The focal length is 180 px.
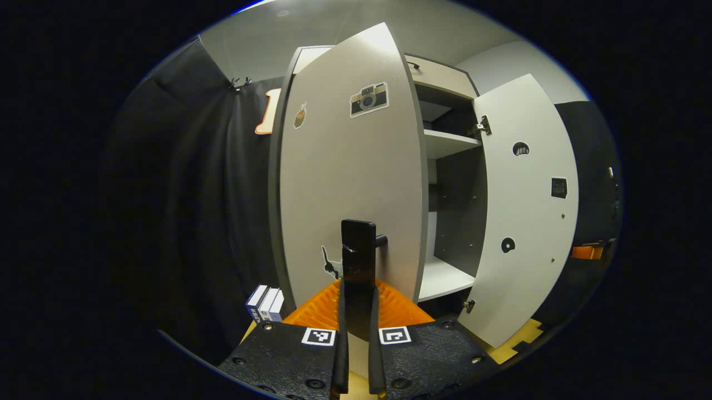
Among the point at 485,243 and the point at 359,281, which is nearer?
the point at 359,281

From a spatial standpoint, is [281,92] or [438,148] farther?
[438,148]

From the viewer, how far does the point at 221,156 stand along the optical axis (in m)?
0.64

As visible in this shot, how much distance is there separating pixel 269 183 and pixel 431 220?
557mm

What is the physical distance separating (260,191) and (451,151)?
0.78 m

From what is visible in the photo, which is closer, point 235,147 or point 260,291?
point 260,291

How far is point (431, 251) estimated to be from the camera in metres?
0.63

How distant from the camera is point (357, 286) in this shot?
0.374 ft

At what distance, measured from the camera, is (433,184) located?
0.60 m

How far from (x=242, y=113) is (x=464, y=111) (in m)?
0.97

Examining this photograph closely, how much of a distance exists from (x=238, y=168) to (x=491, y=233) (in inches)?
38.97

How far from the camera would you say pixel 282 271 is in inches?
11.73

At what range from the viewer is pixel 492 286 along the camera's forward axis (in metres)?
0.31

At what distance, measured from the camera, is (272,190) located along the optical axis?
28.4cm

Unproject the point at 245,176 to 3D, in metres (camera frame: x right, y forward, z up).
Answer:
(-0.508, 0.698, 0.140)

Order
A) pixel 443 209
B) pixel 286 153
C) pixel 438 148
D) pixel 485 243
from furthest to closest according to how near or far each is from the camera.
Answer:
1. pixel 443 209
2. pixel 438 148
3. pixel 485 243
4. pixel 286 153

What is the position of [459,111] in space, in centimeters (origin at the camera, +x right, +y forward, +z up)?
(32.0, 41.2, 31.9)

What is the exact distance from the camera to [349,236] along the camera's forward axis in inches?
4.54

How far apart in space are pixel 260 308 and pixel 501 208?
0.75 metres

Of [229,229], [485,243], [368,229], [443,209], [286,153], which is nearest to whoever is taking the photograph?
[368,229]

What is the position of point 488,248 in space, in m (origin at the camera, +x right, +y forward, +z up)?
(0.340, 0.350, -0.131)

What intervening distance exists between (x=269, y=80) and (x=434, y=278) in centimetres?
126.2

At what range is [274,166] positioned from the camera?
0.28 m
